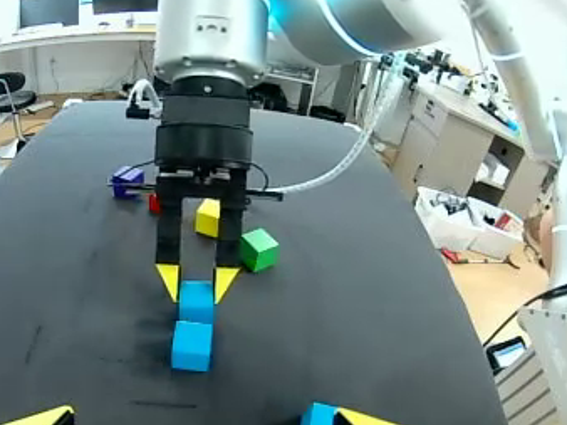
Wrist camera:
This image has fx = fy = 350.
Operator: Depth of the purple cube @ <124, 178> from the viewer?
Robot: In camera coordinates, the purple cube @ <124, 178> has a depth of 16.4in.
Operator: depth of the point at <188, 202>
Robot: Along the camera's viewing axis, the point at <188, 202> is 18.0in out.
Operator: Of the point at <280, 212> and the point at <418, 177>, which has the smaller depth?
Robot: Between the point at <280, 212> and the point at <418, 177>, the one that comes first in depth is the point at <280, 212>.
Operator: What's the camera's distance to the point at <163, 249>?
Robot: The camera sees the point at <163, 249> at a depth of 11.4in.
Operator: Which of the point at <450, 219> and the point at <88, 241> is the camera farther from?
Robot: When the point at <450, 219> and the point at <88, 241> are compared by camera distance, the farther is the point at <450, 219>.
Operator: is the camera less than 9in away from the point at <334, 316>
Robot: No
